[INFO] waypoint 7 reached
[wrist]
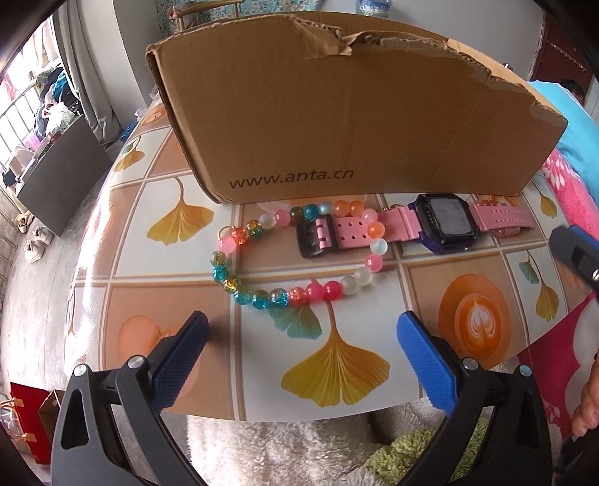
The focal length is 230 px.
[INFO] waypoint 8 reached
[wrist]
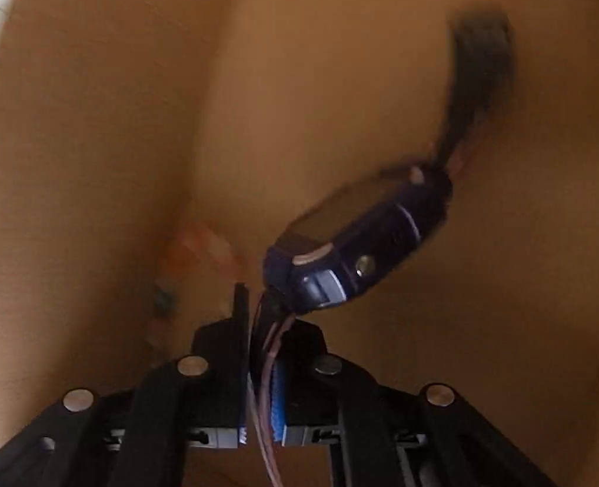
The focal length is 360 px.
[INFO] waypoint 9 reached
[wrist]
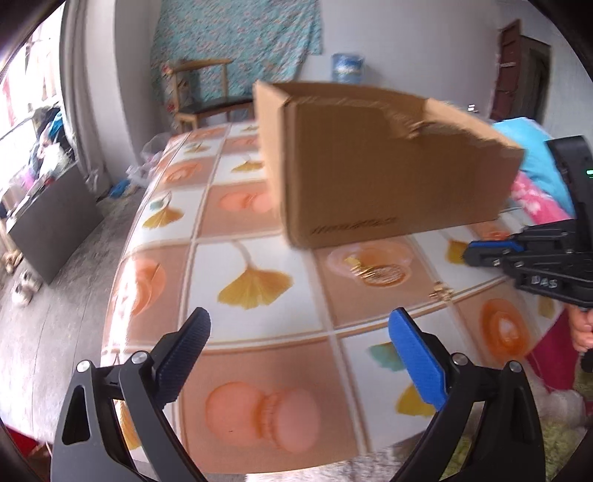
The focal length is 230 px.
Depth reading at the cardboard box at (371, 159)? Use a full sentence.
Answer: The camera is separated from the cardboard box at (371, 159) by 0.136 m.
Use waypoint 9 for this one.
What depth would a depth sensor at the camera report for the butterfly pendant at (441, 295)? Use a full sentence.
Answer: The depth of the butterfly pendant at (441, 295) is 0.155 m.
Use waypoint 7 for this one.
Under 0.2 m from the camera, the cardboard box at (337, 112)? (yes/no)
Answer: yes
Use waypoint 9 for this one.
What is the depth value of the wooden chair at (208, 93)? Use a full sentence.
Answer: The distance from the camera to the wooden chair at (208, 93) is 1.383 m.
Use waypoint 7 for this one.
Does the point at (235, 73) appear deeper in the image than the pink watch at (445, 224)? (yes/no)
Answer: no
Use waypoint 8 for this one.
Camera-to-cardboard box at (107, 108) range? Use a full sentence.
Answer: From where the picture was taken, the cardboard box at (107, 108) is about 0.111 m away.
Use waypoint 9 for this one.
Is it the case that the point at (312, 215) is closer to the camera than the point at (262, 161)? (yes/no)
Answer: yes
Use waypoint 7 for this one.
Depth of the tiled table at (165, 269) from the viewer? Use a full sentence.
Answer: The tiled table at (165, 269) has a depth from the camera of 0.145 m.
